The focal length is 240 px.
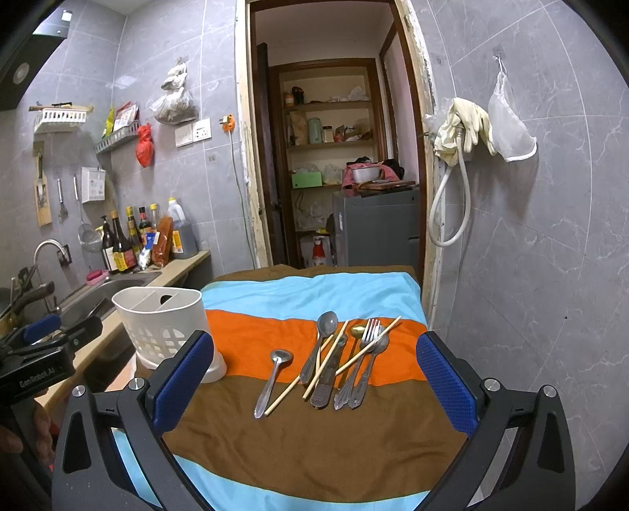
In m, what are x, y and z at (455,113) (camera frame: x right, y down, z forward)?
(0.465, -0.484, 0.572)

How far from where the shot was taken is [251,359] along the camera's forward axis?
1.138 feet

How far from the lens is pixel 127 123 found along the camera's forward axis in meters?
0.68

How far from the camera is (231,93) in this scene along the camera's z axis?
73.6 centimetres

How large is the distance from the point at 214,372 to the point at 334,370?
17.2 cm

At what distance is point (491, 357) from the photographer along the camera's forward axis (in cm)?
62.8

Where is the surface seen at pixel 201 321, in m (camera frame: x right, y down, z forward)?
(-0.144, 0.077, 0.283)

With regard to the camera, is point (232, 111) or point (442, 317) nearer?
point (232, 111)

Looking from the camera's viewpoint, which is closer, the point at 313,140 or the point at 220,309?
the point at 220,309

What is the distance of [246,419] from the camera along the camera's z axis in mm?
239

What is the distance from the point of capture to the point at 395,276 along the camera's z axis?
0.51 m

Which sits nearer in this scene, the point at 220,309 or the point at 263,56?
the point at 220,309

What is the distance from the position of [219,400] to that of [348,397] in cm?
17.0

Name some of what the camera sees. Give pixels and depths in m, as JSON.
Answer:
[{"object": "larger steel spoon", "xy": [320, 342], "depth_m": 0.373}, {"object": "loose utensils", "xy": [334, 362], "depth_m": 0.326}, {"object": "gold spoon", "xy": [357, 331], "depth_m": 0.392}, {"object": "small steel spoon", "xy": [273, 377], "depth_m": 0.301}]

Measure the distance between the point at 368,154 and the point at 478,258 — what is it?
1603mm

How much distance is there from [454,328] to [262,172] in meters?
1.09

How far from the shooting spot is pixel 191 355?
0.08m

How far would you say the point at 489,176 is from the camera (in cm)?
60.3
